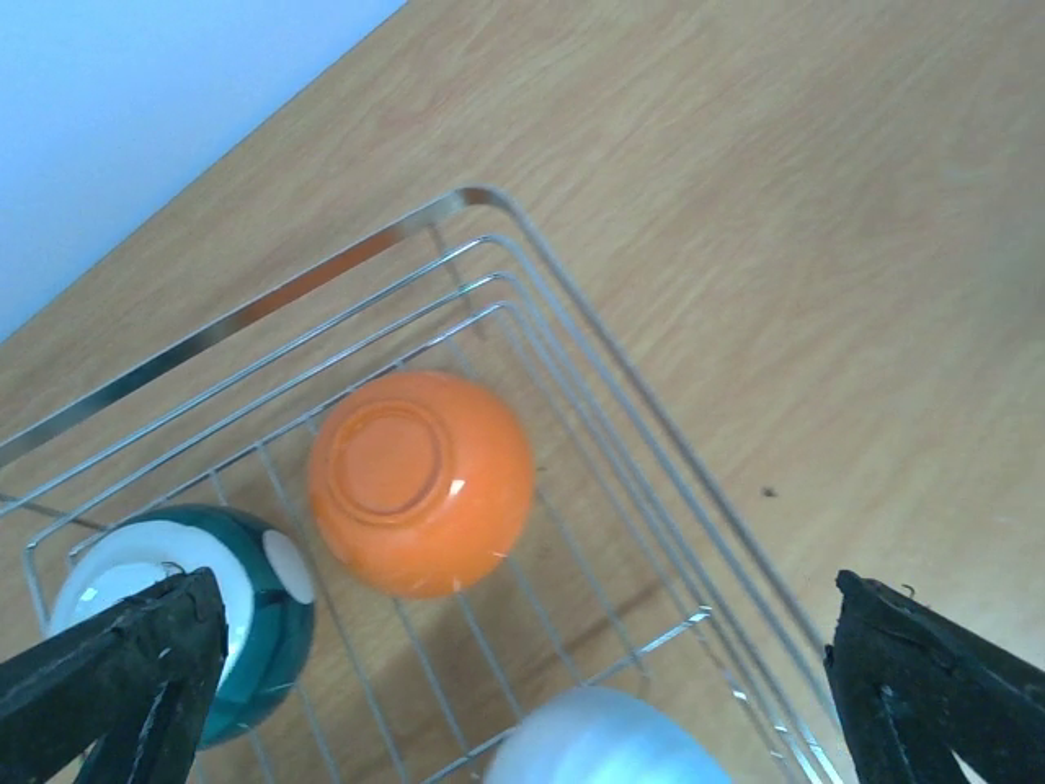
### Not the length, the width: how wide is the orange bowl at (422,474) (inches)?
4.2 in

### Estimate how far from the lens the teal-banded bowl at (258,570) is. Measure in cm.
28.5 cm

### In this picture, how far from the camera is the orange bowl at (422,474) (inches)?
10.9 in

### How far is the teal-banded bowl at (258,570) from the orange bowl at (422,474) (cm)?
8.7 cm

